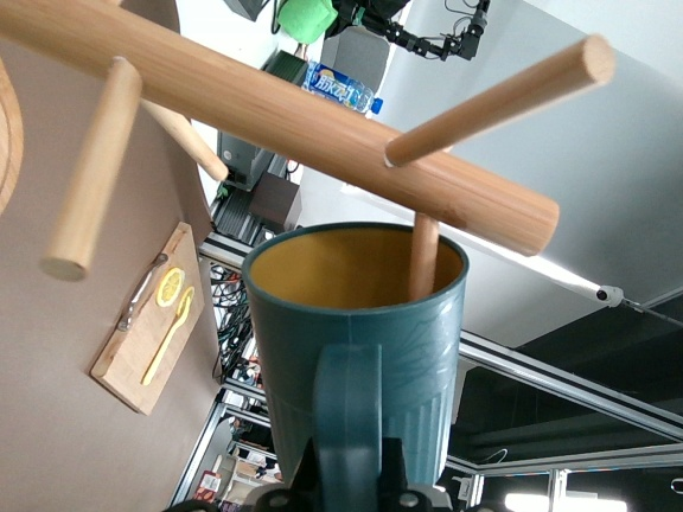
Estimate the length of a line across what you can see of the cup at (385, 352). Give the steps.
Real size: about 6.5 cm
Opposite edges: (258, 351), (456, 354)
Size in pixels = sqrt((456 - 258)^2 + (354 - 351)^2) = 198 px
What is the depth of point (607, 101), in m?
2.66
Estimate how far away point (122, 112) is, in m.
0.14
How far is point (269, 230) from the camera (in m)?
0.94
